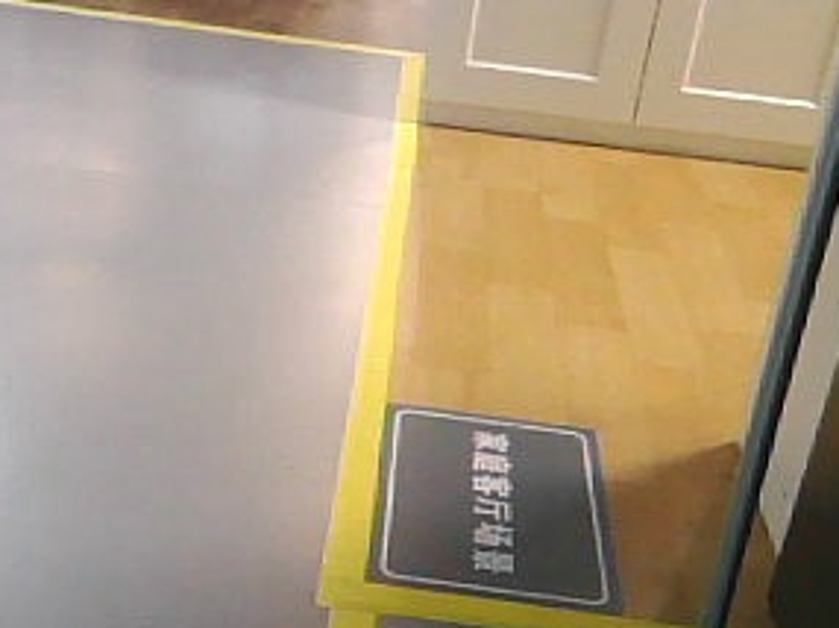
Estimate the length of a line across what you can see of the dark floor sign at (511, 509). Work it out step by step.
Physical span ≈ 29.2 cm
Opposite edges: (381, 493), (605, 521)
Apparent span = √((605 - 381)² + (521 - 493)²) = 226 px
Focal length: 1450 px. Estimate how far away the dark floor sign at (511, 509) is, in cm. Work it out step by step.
Distance = focal length × physical span / apparent span = 1450 × 29.2 / 226 = 187.3 cm
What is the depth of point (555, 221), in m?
2.836
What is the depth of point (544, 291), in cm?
252.9
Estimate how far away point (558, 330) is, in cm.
239.4
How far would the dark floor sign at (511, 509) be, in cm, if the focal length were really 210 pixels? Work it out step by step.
Distance = focal length × physical span / apparent span = 210 × 29.2 / 226 = 27.1 cm
